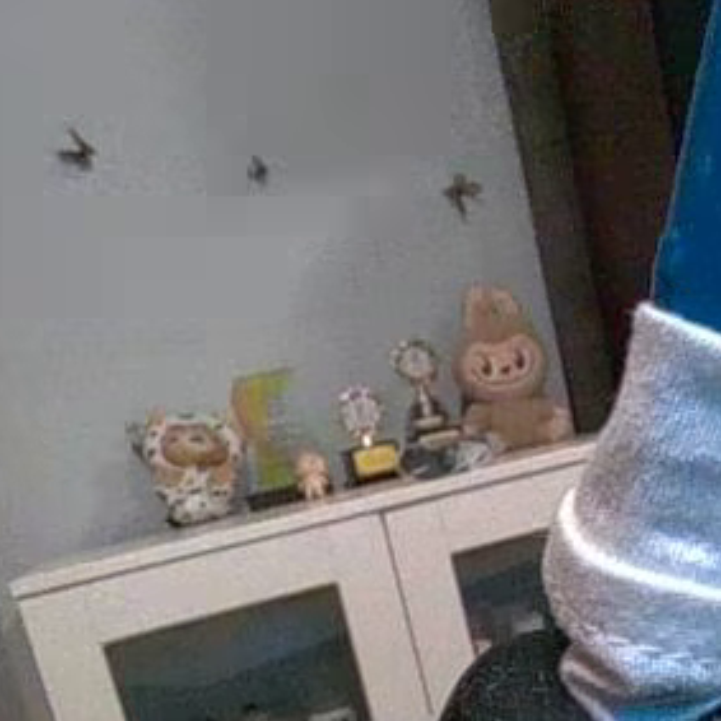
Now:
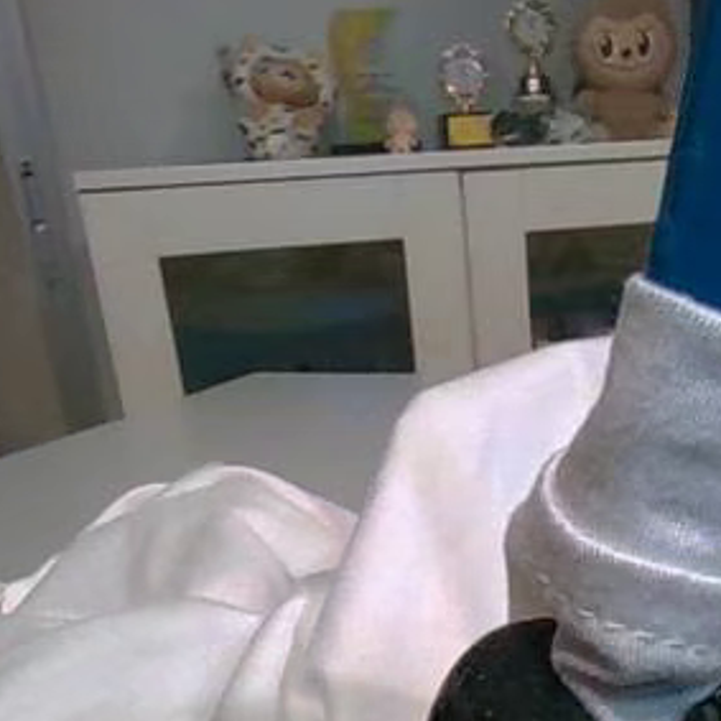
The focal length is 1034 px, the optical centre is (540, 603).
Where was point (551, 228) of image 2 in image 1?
[474, 545]
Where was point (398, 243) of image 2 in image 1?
[334, 587]
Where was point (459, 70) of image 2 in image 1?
[356, 408]
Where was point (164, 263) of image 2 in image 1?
[108, 650]
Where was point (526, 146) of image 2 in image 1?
[437, 478]
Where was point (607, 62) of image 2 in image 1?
[489, 380]
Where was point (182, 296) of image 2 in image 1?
[126, 674]
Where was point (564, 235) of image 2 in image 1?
[487, 552]
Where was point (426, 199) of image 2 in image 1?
[354, 543]
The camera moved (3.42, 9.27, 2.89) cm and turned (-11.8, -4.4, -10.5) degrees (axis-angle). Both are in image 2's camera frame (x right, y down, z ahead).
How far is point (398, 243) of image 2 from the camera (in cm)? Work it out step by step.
Same point in image 1: (334, 587)
Lens distortion: small
Corrected for the turn = (334, 587) rotated by (11.8, 4.4, 10.5) degrees = (437, 342)
Shift in y = 342 - 243 = 99 px
Pixels from centre = 342 - 603 = -261 px
Depth = (focal length · move down - pixels from centre · move ahead) / shift = (1034 · 9.27 - (-261) · 2.89) / 99 = (9585.18 - (-754.29)) / 99 = 10339.47 / 99 = 104.4 cm
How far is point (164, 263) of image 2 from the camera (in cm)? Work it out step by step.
Same point in image 1: (108, 650)
Lens distortion: small
Corrected for the turn = (108, 650) rotated by (11.8, 4.4, 10.5) degrees = (209, 366)
Shift in y = 366 - 263 = 103 px
Pixels from centre = 366 - 603 = -237 px
Depth = (focal length · move down - pixels from centre · move ahead) / shift = (1034 · 9.27 - (-237) · 2.89) / 103 = (9585.18 - (-684.93)) / 103 = 10270.11 / 103 = 99.7 cm
